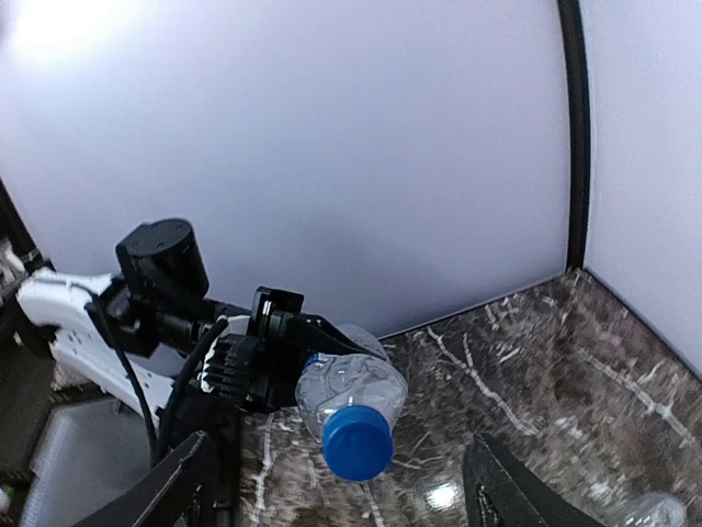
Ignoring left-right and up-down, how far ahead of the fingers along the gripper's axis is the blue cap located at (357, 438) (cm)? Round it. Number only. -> 4
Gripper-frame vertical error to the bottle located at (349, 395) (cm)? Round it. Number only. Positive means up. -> -6
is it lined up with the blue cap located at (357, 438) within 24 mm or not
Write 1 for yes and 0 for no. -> 0
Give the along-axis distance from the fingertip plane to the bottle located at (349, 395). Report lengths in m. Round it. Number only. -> 0.08
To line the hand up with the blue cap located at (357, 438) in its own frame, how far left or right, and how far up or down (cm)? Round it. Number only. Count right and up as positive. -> 1, -4
